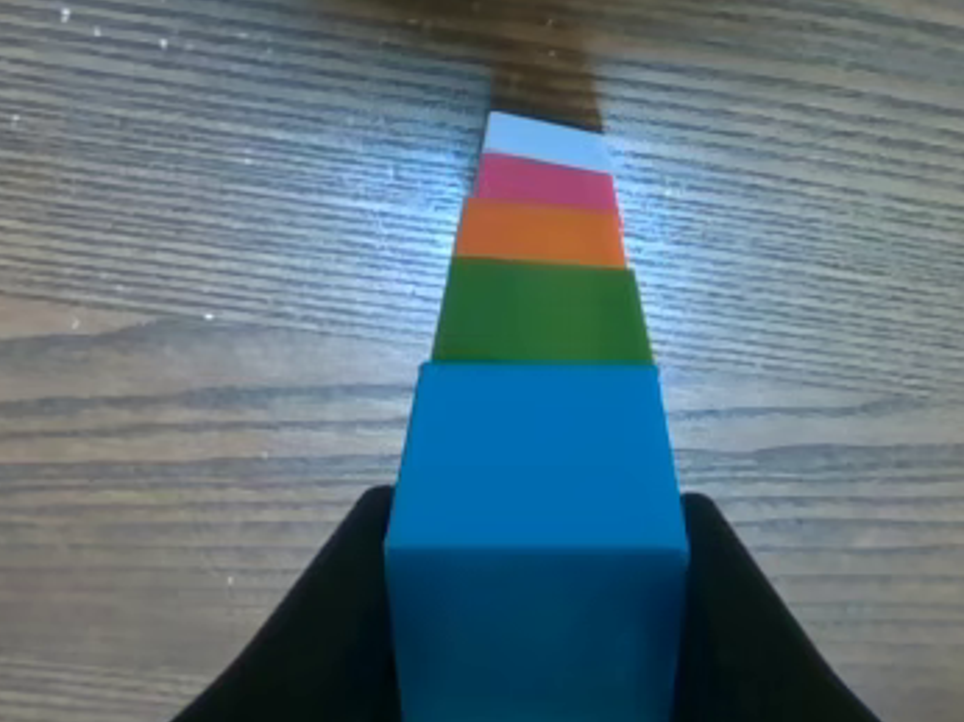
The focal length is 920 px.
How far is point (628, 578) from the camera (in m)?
0.08
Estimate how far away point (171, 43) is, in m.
0.19
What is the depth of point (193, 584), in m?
0.26
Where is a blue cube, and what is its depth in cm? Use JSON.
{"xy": [539, 547], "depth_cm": 8.2}
